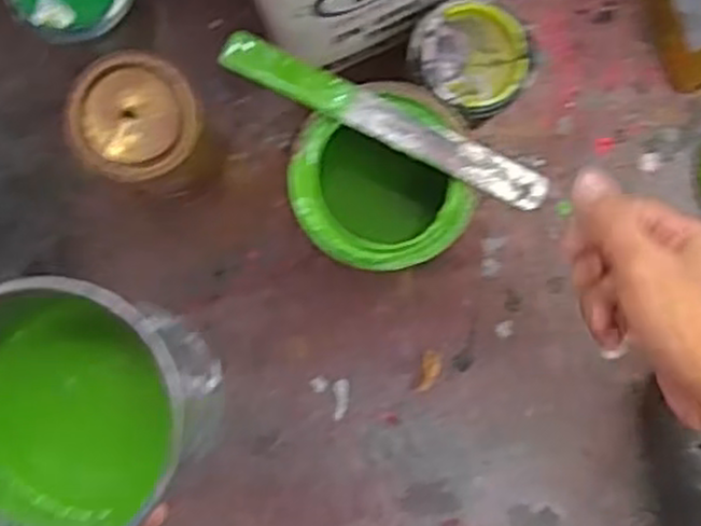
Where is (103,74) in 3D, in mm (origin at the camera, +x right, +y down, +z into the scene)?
(-142, -108, 475)

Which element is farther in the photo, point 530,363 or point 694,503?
point 530,363

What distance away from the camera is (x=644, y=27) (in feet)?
1.994

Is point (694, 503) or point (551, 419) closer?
point (694, 503)

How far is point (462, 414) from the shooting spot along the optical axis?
1.977ft

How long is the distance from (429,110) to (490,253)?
163 mm

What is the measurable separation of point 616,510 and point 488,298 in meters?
0.184

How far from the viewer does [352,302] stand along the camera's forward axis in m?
0.599

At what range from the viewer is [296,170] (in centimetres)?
47.0

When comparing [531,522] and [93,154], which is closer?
[93,154]

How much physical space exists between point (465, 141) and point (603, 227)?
0.094 m

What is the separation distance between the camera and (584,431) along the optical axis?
0.601m

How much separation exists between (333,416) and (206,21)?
0.303m

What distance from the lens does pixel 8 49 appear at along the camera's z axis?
0.603 metres

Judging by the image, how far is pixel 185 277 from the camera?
597 millimetres

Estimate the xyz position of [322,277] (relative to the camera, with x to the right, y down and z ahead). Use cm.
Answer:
(-2.0, 1.1, 59.9)

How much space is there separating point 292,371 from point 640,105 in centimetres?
32.7

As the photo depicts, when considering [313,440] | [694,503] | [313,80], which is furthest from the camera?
[313,440]

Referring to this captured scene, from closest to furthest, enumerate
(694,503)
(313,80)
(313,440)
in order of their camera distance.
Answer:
(313,80) < (694,503) < (313,440)

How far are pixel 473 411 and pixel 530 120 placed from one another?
0.728 feet

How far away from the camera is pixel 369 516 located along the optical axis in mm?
599

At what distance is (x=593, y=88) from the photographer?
0.611 meters

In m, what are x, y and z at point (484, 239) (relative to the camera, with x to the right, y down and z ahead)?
(0.099, -0.017, 0.601)
